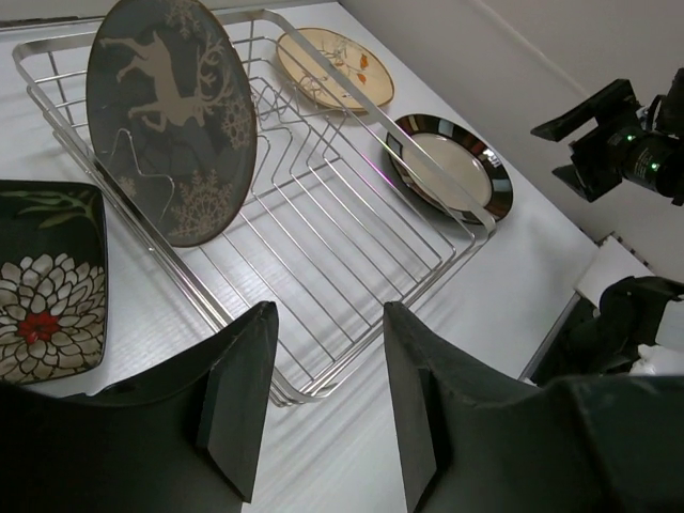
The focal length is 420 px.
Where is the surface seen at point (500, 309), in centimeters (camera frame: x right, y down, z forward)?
(20.6, 6.2, 55.1)

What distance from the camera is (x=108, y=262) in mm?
392

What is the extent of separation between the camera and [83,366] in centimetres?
31.9

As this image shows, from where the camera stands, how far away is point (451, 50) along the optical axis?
2.588ft

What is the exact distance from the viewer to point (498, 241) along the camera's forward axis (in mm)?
625

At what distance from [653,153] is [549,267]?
9.40 inches

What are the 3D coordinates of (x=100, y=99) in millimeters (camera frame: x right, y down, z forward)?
(-228, -152, 386)

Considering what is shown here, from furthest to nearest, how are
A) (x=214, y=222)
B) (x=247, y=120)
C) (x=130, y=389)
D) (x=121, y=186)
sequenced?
(x=121, y=186) > (x=214, y=222) > (x=247, y=120) > (x=130, y=389)

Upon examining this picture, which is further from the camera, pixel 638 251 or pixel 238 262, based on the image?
pixel 638 251

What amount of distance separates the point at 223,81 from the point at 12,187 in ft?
0.756

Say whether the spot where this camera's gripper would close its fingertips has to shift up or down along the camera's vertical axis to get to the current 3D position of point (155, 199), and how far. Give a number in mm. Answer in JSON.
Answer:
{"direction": "up", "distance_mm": 74}

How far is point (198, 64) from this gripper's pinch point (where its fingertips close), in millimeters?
263

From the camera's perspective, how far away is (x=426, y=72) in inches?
33.08

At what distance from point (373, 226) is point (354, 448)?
274 mm

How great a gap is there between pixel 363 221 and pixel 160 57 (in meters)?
0.293

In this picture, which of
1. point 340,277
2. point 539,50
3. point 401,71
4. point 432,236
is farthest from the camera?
point 401,71

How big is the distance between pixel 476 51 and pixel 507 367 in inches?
22.67

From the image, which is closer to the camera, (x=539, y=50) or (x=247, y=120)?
(x=247, y=120)

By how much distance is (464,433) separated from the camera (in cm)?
5.1

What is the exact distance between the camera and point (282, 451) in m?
0.362

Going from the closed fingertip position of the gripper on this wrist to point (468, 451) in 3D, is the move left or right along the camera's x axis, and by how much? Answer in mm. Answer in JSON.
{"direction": "right", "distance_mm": 23}

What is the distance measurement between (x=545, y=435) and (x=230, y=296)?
0.405 m

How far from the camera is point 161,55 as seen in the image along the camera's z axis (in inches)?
13.28

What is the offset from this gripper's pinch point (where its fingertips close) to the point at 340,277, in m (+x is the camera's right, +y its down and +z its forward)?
(0.001, 0.001, 0.332)

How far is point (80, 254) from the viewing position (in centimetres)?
37.6

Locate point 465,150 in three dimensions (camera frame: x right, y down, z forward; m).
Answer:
(0.201, -0.187, 0.696)

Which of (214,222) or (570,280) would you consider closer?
(214,222)
